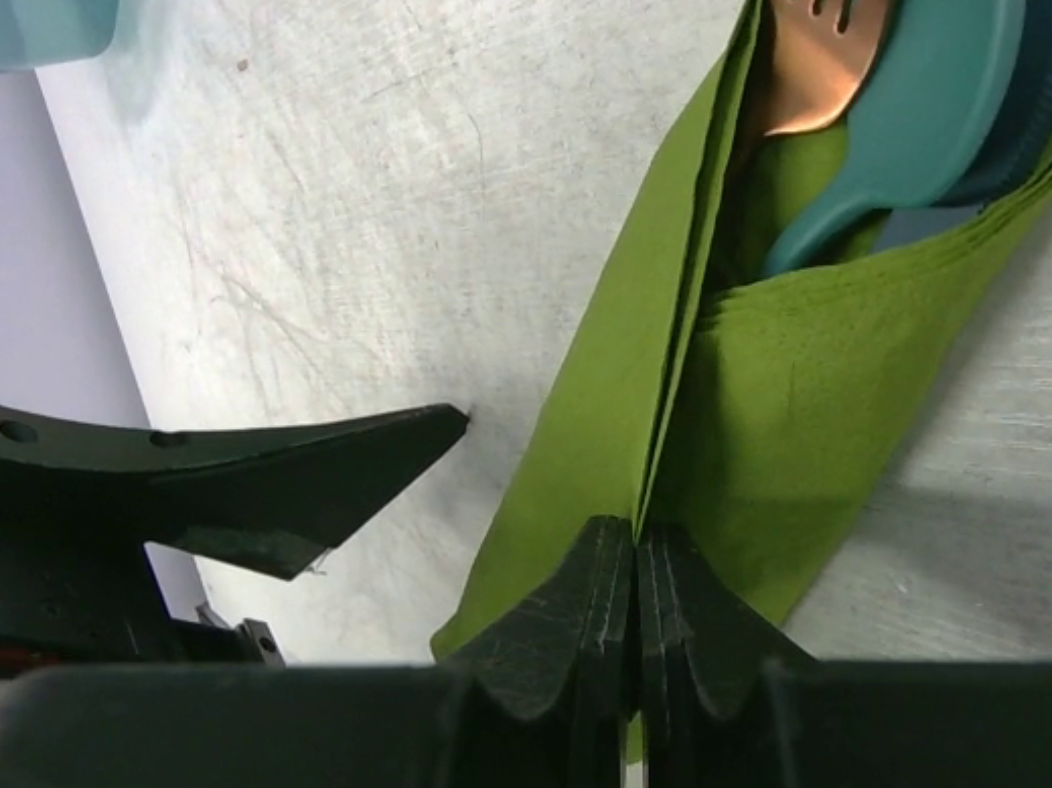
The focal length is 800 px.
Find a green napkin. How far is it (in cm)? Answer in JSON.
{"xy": [730, 408], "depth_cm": 13.2}
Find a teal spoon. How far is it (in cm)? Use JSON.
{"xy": [923, 114], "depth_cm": 10.6}
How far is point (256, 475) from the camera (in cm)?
21.3
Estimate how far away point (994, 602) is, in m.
0.14
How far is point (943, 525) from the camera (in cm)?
13.9
